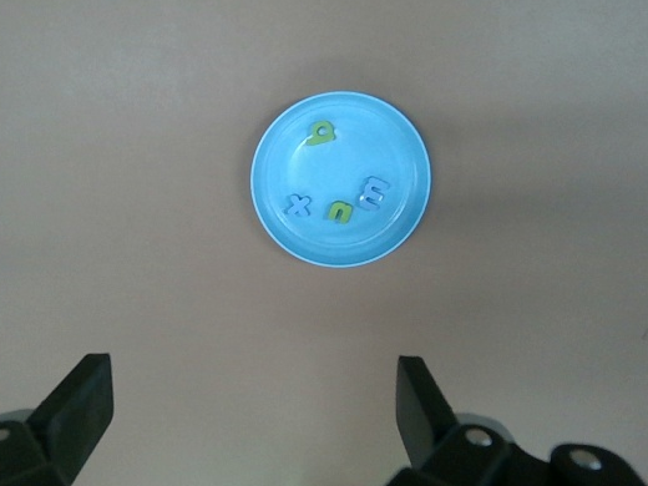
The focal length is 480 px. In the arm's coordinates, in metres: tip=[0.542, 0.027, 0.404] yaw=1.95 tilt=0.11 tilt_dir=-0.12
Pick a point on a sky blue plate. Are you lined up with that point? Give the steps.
Sky blue plate: at (339, 177)
Spot straight below the gripper: (294, 189)
Offset right in the picture ~ 0.053 m
Offset up in the picture ~ 0.014 m
Picture right, in the arm's axes = (cos(yaw), sin(yaw)) = (cos(1.95), sin(1.95)) = (-0.370, 0.929)
Picture up, in the arm's axes = (-sin(yaw), cos(yaw)) = (-0.929, -0.370)
Move = offset right * picture right + offset up * picture up = 0.053 * (-0.370, 0.929) + 0.014 * (-0.929, -0.370) = (-0.033, 0.044) m
New position = tip + move = (0.542, 0.027) + (-0.033, 0.044) = (0.509, 0.071) m
Distance to move = sqrt((-0.033)**2 + 0.044**2) = 0.055 m
Lined up (within 0.02 m)? 0.055 >= 0.02, so no
